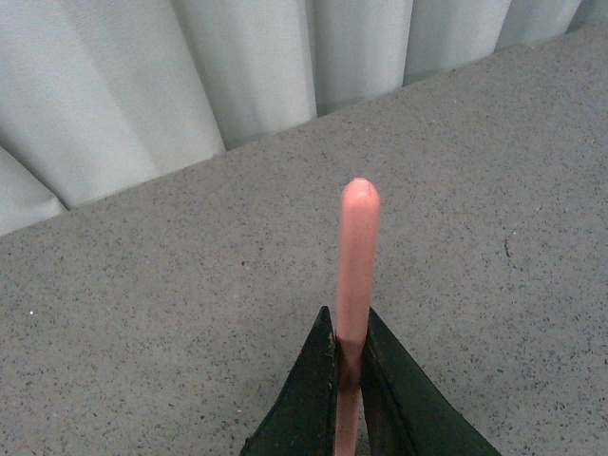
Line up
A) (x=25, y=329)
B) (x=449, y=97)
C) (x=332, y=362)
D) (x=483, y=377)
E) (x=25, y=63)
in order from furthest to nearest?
(x=449, y=97), (x=25, y=329), (x=25, y=63), (x=483, y=377), (x=332, y=362)

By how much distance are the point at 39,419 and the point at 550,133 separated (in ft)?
1.620

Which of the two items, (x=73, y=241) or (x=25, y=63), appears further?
(x=73, y=241)

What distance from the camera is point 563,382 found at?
246 mm

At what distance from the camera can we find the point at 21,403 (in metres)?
0.269

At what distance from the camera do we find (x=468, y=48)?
44.6 cm

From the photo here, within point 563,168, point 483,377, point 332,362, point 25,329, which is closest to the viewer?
point 332,362

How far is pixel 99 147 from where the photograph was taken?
0.342m

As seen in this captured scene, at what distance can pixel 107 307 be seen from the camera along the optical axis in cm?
30.4

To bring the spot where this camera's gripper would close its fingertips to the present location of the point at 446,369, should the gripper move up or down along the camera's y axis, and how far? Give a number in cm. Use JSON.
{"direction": "down", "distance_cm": 7.0}

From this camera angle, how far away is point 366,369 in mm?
79

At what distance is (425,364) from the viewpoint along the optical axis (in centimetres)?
25.9

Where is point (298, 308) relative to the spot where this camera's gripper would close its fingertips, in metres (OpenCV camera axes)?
(-0.012, 0.035, 0.190)

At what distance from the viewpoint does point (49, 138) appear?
326 mm

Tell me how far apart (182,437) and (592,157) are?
1.355ft

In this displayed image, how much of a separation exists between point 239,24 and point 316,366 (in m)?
0.331

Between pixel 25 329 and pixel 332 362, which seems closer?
pixel 332 362

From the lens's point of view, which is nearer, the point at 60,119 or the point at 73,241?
the point at 60,119

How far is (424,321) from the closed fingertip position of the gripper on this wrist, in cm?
19.7

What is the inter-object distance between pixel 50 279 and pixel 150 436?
0.167 metres

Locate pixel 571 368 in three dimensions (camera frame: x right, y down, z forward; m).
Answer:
(0.178, 0.090, 0.250)

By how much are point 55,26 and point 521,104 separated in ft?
1.371

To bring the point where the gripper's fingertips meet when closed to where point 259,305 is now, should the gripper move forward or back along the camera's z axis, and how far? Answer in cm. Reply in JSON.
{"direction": "forward", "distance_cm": 19.3}

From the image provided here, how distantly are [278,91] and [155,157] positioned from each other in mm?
138

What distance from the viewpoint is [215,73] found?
1.181 feet

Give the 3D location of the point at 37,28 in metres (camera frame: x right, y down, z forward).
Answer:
(-0.181, -0.138, 0.254)

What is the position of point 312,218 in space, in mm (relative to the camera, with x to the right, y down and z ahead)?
(7, -13, 335)
